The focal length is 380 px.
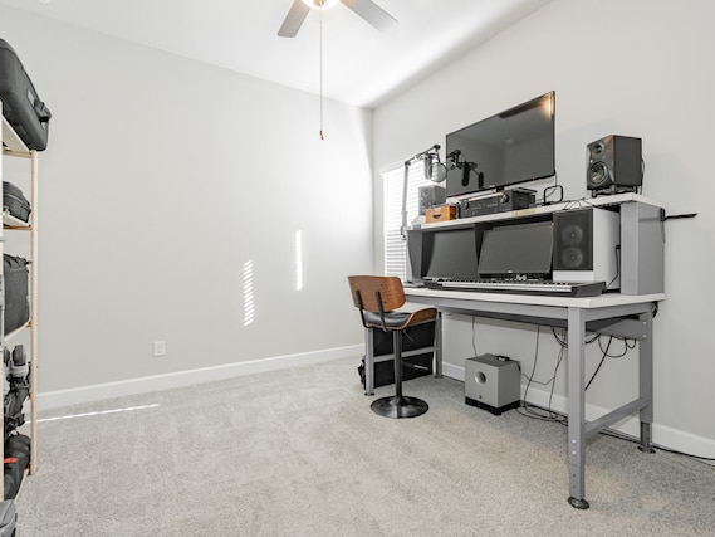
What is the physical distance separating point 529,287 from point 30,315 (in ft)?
7.92

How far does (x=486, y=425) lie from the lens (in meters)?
2.24

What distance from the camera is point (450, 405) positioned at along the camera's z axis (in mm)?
2577

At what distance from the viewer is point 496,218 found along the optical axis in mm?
2265

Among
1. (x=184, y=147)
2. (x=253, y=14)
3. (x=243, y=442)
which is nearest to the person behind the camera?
(x=243, y=442)

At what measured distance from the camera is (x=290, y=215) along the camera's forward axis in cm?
369

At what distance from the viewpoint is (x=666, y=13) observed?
75.3 inches

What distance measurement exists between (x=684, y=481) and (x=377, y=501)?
4.46 ft

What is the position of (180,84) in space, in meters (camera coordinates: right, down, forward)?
(-1.45, -1.50, 3.17)

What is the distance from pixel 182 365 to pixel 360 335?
5.64 feet

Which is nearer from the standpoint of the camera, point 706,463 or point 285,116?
point 706,463

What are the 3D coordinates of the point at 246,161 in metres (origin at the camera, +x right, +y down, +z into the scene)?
(-0.99, -0.96, 3.46)

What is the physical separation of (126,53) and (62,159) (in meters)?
0.95

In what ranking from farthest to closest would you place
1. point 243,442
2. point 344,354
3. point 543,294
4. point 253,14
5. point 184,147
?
point 344,354
point 184,147
point 253,14
point 243,442
point 543,294

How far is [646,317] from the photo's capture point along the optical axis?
1.90 metres

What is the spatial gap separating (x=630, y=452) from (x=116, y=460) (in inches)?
102

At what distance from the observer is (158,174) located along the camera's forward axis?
3.09m

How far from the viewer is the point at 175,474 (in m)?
1.81

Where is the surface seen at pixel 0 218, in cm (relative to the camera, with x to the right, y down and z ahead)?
(-124, -18, 137)

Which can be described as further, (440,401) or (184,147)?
(184,147)

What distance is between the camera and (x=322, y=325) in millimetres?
3851

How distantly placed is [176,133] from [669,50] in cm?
332

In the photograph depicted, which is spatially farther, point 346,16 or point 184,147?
point 184,147
